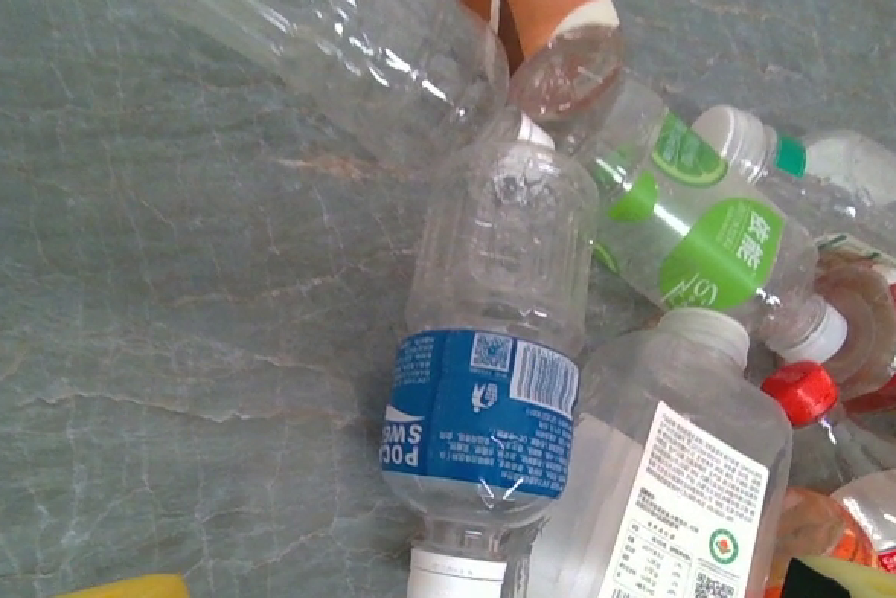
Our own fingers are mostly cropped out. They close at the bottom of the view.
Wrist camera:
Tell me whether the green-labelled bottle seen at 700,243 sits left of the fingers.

No.

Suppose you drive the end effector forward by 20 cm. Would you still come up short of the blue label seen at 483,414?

No.

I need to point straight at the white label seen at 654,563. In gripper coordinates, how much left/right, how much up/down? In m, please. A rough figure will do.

Right: 0.06 m, down: 0.08 m.

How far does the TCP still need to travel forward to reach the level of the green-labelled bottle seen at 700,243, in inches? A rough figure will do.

7 in.

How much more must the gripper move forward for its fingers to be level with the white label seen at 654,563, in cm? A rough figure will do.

9 cm.

